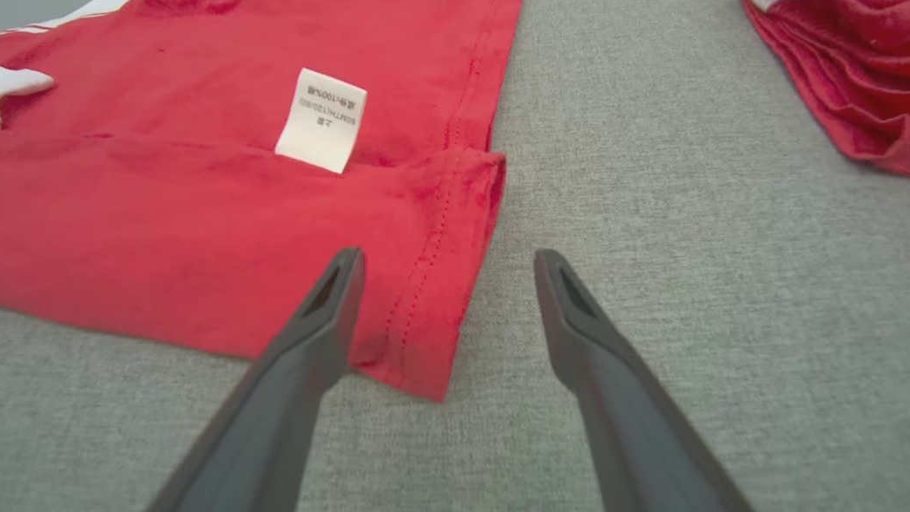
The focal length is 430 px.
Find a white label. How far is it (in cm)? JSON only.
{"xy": [316, 141], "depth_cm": 16.0}
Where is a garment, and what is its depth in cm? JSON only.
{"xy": [119, 217], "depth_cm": 15.8}
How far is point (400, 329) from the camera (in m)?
0.121
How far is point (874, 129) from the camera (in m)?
0.154
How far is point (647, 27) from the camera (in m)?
0.221
